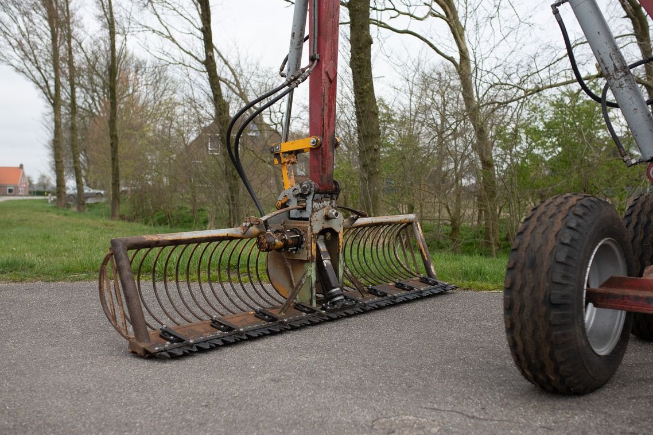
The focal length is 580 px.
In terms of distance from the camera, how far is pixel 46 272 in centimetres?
679

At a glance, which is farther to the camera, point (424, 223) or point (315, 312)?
point (424, 223)

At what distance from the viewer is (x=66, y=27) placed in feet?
74.1

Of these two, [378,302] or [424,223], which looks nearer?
[378,302]

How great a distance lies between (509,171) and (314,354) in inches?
309

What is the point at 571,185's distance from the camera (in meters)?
10.8

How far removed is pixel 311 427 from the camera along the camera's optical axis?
2529 mm

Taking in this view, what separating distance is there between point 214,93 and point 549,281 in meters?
10.9

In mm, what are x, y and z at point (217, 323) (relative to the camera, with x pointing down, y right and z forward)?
(747, -766, 4116)

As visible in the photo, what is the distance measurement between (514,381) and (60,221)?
60.8ft

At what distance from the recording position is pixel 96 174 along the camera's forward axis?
33.0m

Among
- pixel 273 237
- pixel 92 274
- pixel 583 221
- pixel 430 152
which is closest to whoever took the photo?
pixel 583 221

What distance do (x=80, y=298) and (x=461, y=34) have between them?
31.0 feet

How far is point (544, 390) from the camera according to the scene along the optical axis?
283 cm

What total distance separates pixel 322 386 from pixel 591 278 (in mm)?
1494

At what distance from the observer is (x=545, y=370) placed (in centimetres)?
264

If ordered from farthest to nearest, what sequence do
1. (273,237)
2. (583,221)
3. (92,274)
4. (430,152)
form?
(430,152)
(92,274)
(273,237)
(583,221)

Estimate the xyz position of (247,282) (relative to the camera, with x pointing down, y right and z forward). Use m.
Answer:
(0.71, -0.86, 6.43)

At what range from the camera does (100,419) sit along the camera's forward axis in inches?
104

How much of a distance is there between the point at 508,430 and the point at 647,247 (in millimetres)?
1989

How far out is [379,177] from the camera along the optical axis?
28.3ft

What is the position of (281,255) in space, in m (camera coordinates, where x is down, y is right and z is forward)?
(0.31, -0.37, 4.87)

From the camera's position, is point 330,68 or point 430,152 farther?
point 430,152
